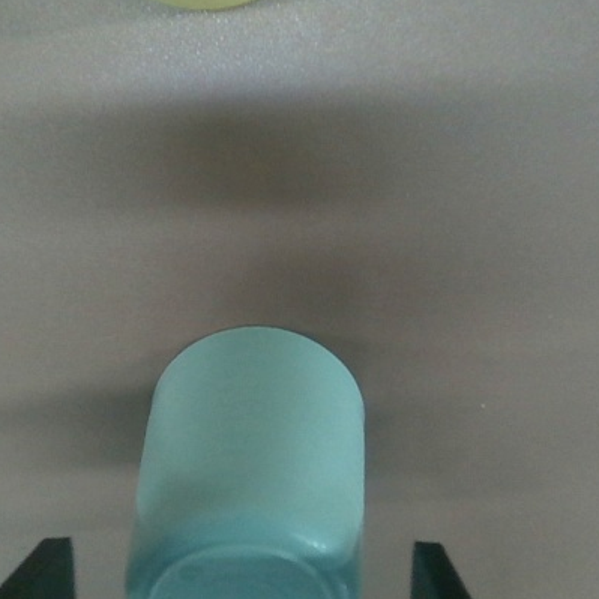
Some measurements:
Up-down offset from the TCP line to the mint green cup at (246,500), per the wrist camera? 2.9 cm up
